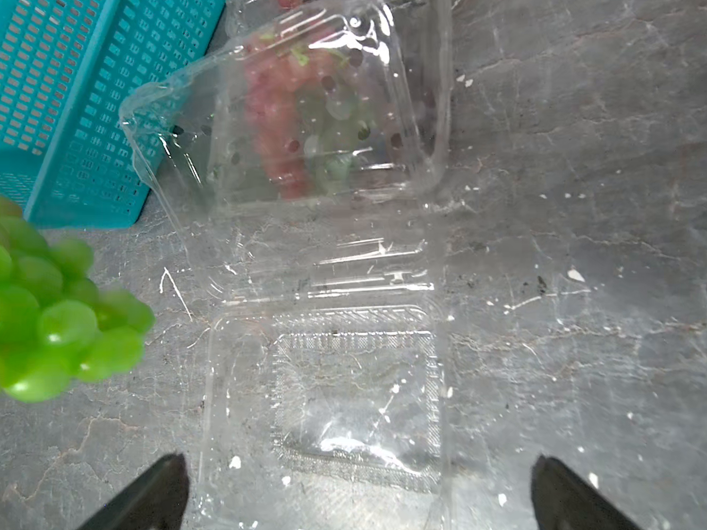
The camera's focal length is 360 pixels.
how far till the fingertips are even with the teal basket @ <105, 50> The gripper's remaining advance to be level with the teal basket @ <105, 50> is 27.5 cm.
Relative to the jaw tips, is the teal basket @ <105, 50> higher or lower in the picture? The teal basket @ <105, 50> is higher in the picture.
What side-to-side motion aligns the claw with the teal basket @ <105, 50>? Relative to the jaws, the side-to-side position of the teal basket @ <105, 50> is 21.7 cm to the left.
